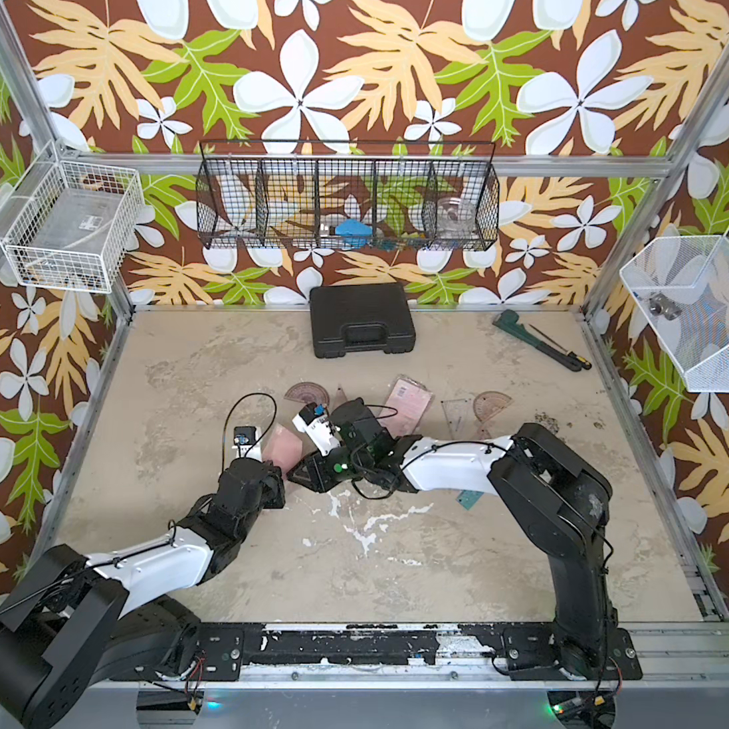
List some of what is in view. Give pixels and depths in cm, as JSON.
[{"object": "pink protractor", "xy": [486, 404], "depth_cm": 105.3}, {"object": "green pipe wrench", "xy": [507, 319], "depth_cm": 119.5}, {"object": "black plastic tool case", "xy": [344, 317], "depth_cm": 117.1}]
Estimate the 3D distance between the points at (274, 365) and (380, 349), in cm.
24.8
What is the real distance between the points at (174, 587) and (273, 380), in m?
0.56
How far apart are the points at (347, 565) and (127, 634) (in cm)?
39.9
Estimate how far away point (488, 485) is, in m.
0.54
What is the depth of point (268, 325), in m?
1.20
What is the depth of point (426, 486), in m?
0.67
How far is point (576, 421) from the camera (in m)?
1.03
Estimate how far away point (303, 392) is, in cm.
107.2
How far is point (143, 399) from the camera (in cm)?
106.4
